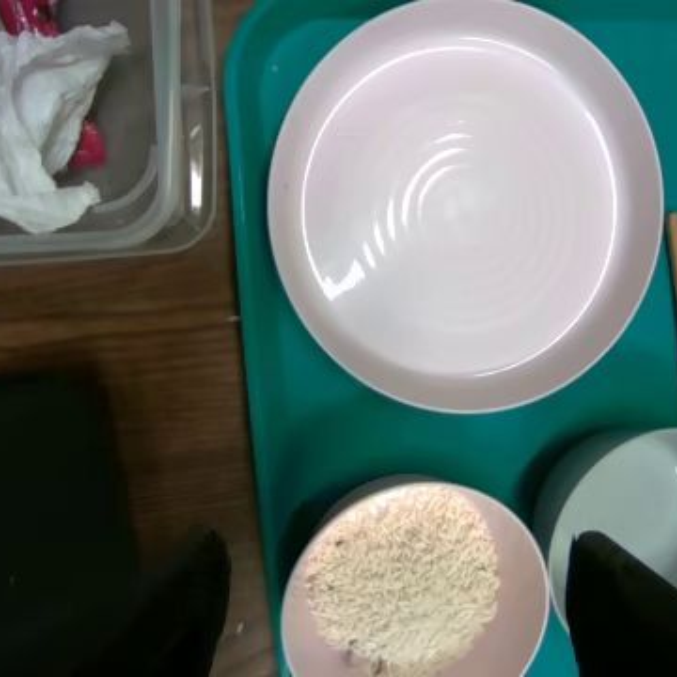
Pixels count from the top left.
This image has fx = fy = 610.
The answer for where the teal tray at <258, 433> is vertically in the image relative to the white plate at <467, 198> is down.
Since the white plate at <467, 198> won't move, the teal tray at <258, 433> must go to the right in the image to meet it.
